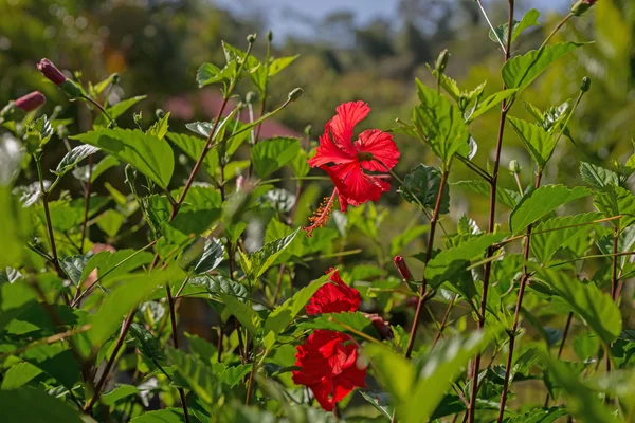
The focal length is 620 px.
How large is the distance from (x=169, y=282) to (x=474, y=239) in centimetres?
29

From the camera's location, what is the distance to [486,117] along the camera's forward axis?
5.39 metres

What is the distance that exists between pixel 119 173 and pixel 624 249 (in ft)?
15.0

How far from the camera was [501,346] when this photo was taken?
28.7 inches

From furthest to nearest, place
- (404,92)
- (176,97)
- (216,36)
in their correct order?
(404,92) > (216,36) > (176,97)

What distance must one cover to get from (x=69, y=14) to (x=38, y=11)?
434 millimetres

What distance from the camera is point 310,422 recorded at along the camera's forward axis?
1.40ft

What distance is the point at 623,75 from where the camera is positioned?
16.8 ft

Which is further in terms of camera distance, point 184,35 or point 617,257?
point 184,35

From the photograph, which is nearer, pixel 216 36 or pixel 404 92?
pixel 216 36

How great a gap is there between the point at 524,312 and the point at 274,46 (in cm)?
2437

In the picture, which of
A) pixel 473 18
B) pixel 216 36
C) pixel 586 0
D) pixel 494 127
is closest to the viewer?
pixel 586 0

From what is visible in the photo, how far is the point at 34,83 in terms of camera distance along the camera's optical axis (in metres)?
4.78

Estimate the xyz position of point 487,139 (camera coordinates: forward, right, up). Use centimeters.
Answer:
(521, 143, 61)

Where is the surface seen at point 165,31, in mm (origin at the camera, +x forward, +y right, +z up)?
(7293, -1783, 2119)

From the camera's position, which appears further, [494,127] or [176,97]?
[176,97]

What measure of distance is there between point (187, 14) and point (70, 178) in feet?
24.1

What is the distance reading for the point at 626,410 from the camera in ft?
1.64

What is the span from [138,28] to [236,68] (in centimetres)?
696

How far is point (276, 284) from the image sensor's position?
1.06 metres

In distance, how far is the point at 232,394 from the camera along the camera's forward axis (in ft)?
1.72

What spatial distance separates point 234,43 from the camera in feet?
58.1

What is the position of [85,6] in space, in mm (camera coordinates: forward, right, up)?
(7109, -2659, 2344)
